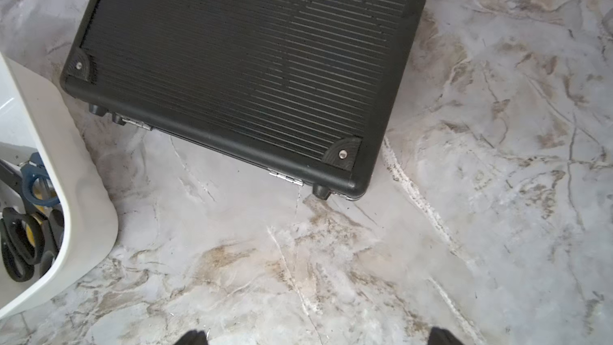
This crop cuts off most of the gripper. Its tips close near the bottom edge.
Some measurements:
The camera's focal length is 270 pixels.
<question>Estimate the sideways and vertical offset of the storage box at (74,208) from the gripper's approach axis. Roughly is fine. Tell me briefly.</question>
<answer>The gripper should go 213 mm left and 32 mm down.</answer>
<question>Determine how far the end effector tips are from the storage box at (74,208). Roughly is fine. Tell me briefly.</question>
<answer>My estimate: 257 mm.</answer>
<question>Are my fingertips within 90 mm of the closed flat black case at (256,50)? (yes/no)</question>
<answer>No</answer>
